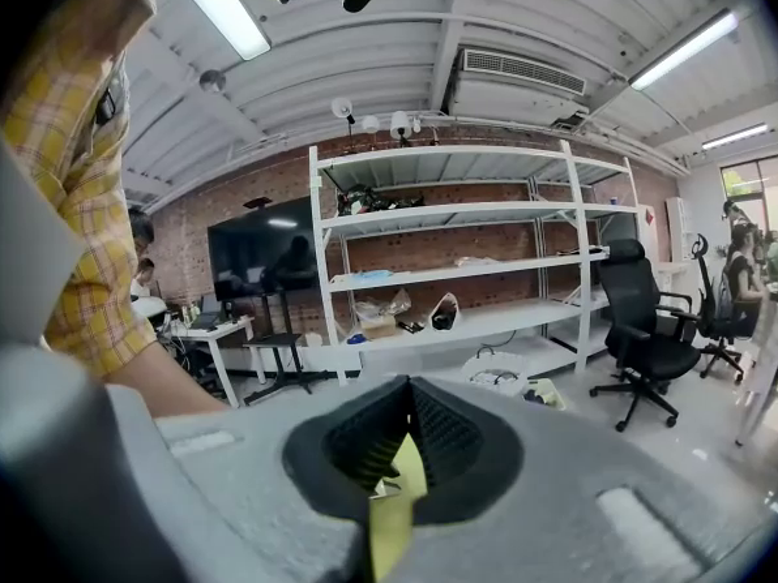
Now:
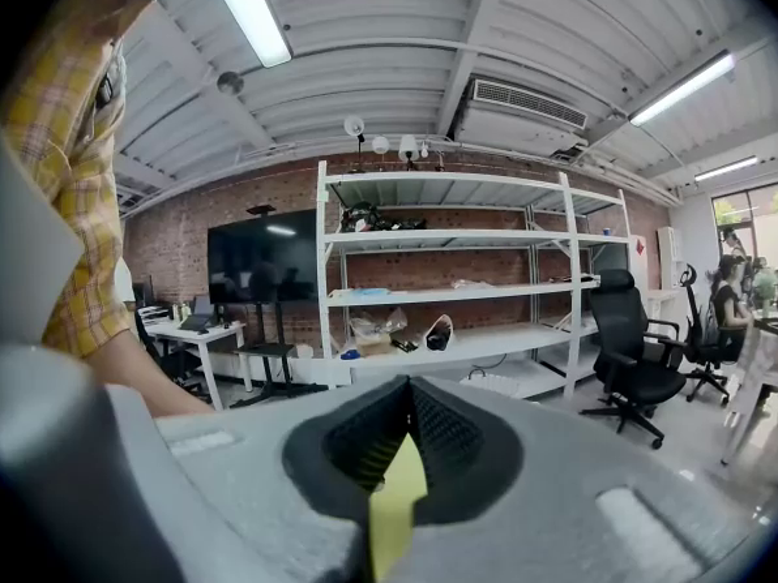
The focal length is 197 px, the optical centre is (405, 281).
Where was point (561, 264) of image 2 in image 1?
[568, 236]
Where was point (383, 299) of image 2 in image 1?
[384, 281]
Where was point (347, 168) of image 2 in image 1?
[340, 152]
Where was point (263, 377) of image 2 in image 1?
[274, 368]
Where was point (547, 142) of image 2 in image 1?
[546, 111]
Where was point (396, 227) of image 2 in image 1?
[393, 206]
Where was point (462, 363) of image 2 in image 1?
[470, 341]
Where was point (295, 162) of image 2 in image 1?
[288, 152]
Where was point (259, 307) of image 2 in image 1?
[264, 299]
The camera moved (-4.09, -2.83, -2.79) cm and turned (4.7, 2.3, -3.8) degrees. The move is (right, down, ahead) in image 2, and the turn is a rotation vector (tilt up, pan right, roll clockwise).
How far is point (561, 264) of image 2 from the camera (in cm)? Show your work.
In image 1: (568, 236)
Lens distortion: too large to triangulate
Estimated depth ≈ 202.2 cm
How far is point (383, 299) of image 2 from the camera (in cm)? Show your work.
In image 1: (384, 281)
Lens distortion: small
Without the rotation = (384, 281) rotated by (-4.7, -2.3, 3.8) degrees = (375, 296)
Parallax in x = 375 − 383 = -8 px, too small to triangulate
Estimated depth ≈ 126.9 cm
